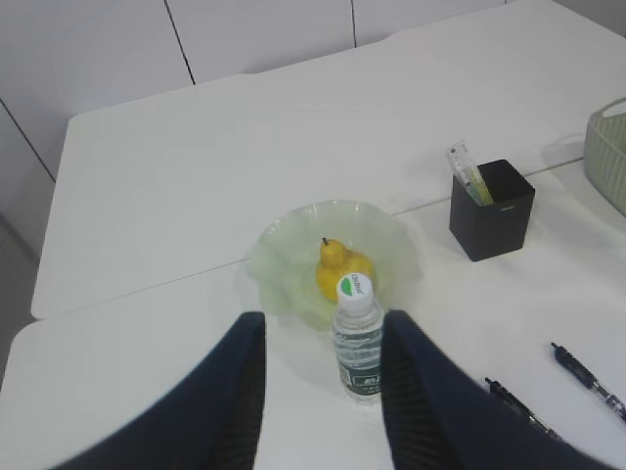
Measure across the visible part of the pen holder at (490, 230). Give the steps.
True size ~ 11.5 cm
Edge pixels: (450, 220), (533, 197)
Size in the image = sqrt((533 - 450)**2 + (220 - 197)**2) = 86 px
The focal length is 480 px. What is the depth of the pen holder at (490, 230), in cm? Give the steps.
Distance = focal length * true size / size in the image = 480 * 11.5 / 86 = 64.2 cm
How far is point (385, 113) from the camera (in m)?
0.941
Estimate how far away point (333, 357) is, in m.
0.575
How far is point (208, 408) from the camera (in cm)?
7.6
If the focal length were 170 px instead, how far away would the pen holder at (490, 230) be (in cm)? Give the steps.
Distance = focal length * true size / size in the image = 170 * 11.5 / 86 = 22.7 cm
